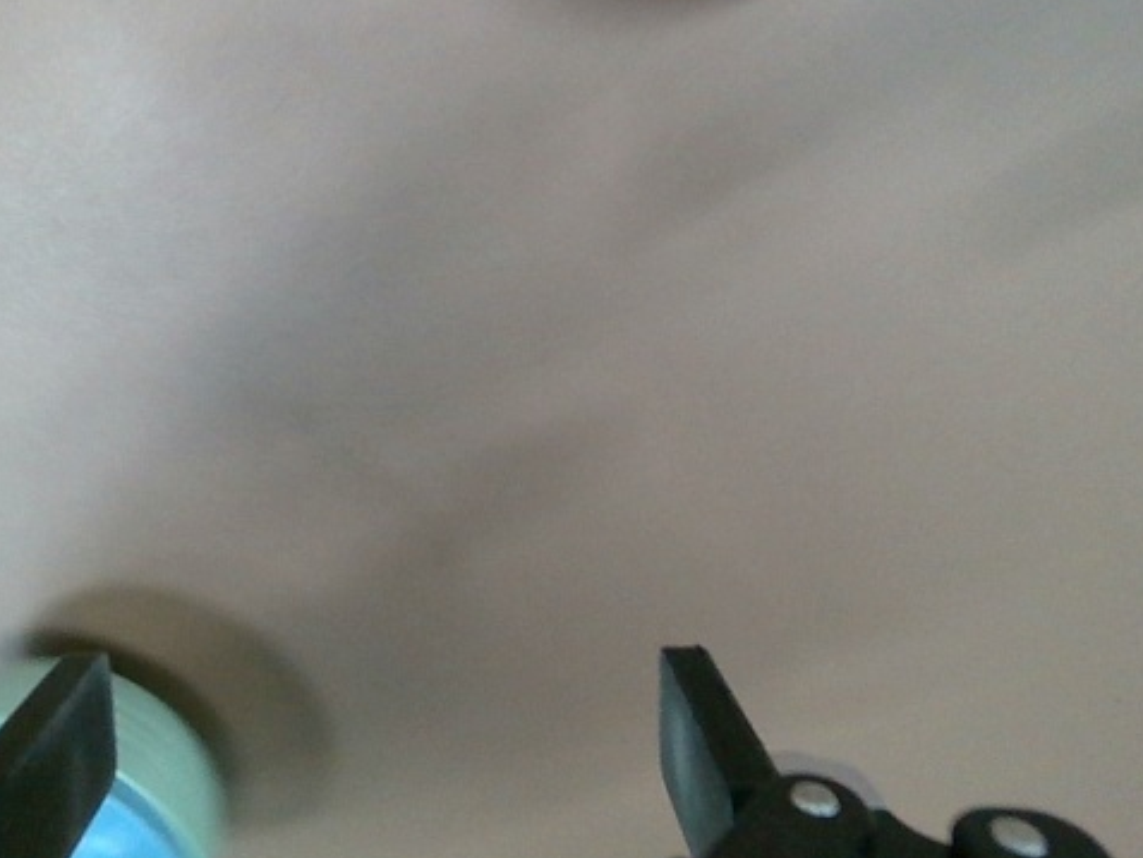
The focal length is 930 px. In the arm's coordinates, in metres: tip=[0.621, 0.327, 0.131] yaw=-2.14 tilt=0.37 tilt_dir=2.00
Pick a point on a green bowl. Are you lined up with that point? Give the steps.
Green bowl: at (147, 780)
Going straight down, the gripper lands at: (499, 343)
Error right in the image ≈ -0.115 m
Error up in the image ≈ -0.154 m
Image right, in the arm's axes = (cos(yaw), sin(yaw)) = (cos(-2.14), sin(-2.14)) = (-0.539, -0.842)
Image up, in the arm's axes = (-sin(yaw), cos(yaw)) = (0.842, -0.539)
Move = error right × image right + error up × image up = -0.115 × (-0.539, -0.842) + (-0.154) × (0.842, -0.539) = (-0.068, 0.180) m
New position = tip + move = (0.621, 0.327) + (-0.068, 0.180) = (0.553, 0.507) m
Distance to move = √((-0.068)² + 0.180²) = 0.192 m
Lined up (within 0.02 m)? 0.192 ≥ 0.02, so no
